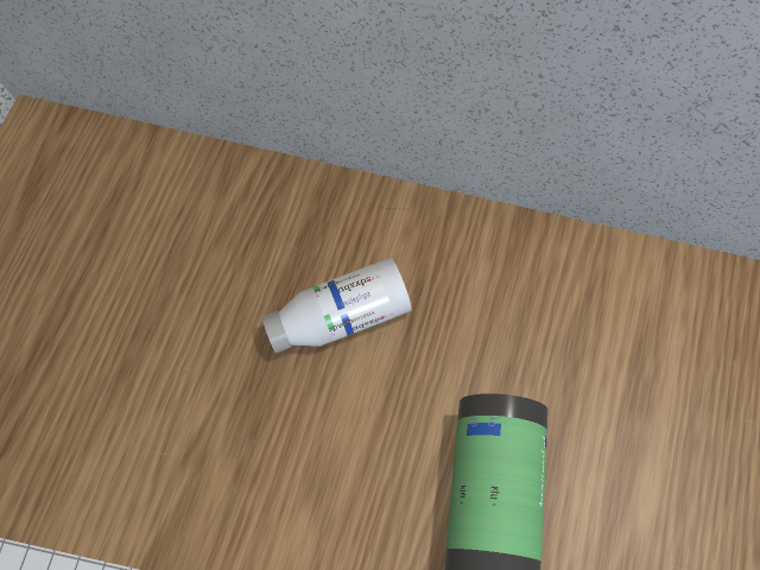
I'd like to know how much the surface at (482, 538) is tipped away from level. 17 degrees
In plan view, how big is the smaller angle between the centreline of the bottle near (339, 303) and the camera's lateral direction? 21 degrees
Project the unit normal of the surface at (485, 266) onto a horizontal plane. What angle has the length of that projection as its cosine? 90 degrees
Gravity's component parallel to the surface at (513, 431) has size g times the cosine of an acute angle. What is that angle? 79 degrees
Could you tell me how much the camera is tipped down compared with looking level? 66 degrees
